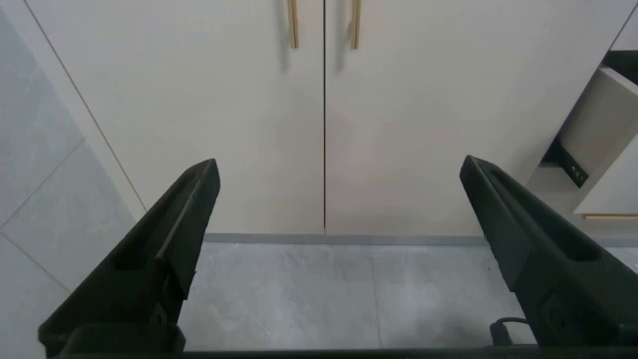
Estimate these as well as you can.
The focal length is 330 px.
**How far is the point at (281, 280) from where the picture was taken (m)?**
around 0.811 meters

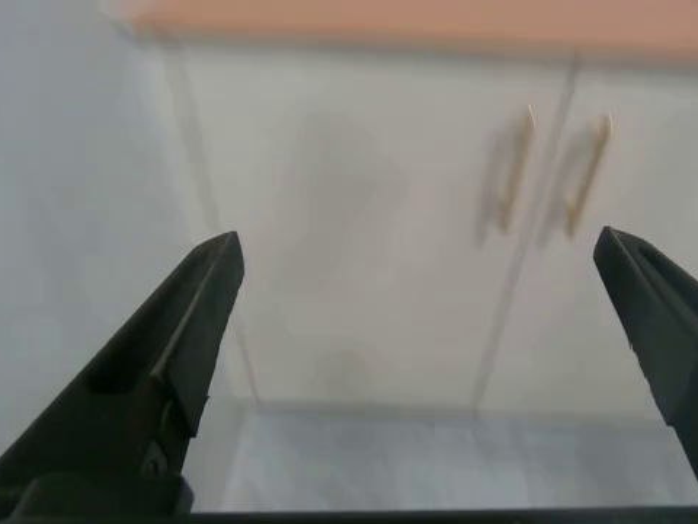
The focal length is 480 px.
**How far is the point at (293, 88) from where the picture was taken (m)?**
around 0.517 meters

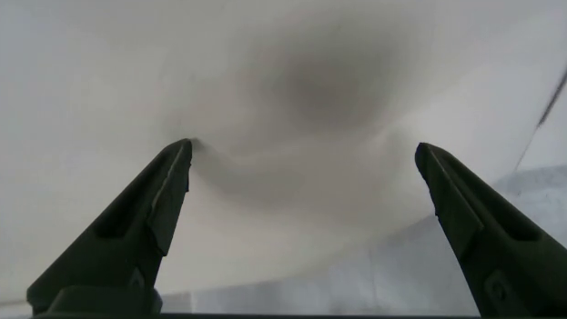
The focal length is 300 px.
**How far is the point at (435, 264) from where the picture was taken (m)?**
around 0.603 meters

